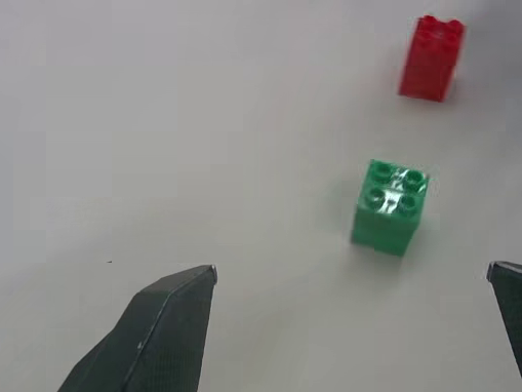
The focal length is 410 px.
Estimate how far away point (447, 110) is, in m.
0.265
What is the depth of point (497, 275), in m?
0.097
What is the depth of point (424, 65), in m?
0.260
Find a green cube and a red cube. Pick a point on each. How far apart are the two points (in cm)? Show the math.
Green cube: pixel (390, 207), depth ≈ 19.7 cm
Red cube: pixel (431, 56), depth ≈ 25.6 cm
Difference across the image ≈ 10.9 cm
Depth difference = 25.6 − 19.7 = 5.9 cm
Total distance = √(difference across the image² + depth difference²) = √(10.9² + 5.9²) = 12.4 cm
